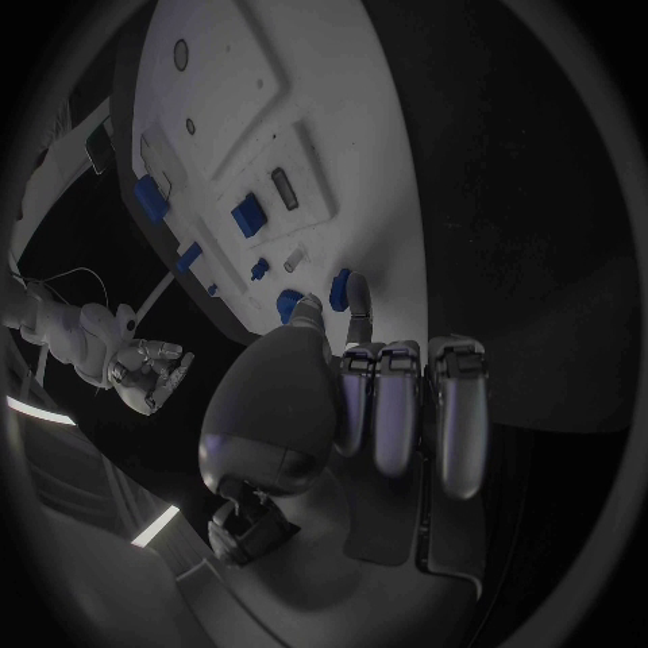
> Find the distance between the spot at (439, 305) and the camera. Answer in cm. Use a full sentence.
The estimated depth of the spot at (439, 305) from the camera is 12.2 cm.
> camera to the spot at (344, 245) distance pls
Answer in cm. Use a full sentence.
Along the camera's viewing axis, the spot at (344, 245) is 12.4 cm out.
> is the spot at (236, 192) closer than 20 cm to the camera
yes
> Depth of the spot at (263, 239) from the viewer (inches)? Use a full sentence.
The distance from the camera to the spot at (263, 239) is 5.8 in.
